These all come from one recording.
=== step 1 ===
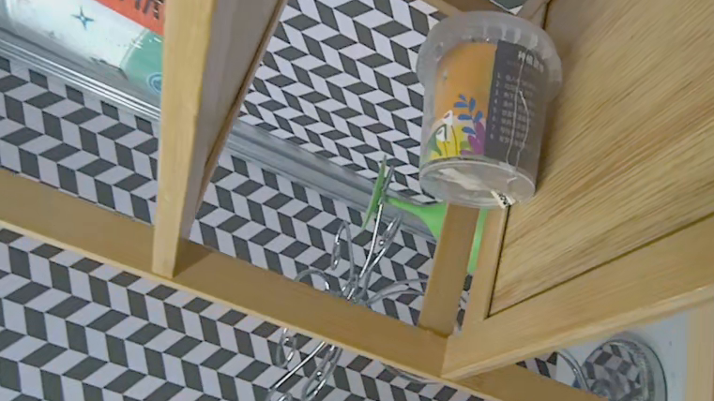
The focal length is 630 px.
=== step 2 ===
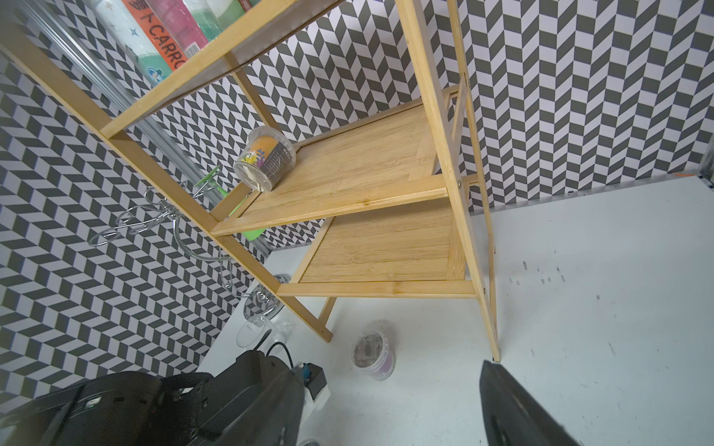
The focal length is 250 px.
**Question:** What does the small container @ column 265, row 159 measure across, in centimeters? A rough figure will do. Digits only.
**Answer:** 9

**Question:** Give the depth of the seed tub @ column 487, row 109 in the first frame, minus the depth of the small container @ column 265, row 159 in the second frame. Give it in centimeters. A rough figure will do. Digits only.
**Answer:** -9

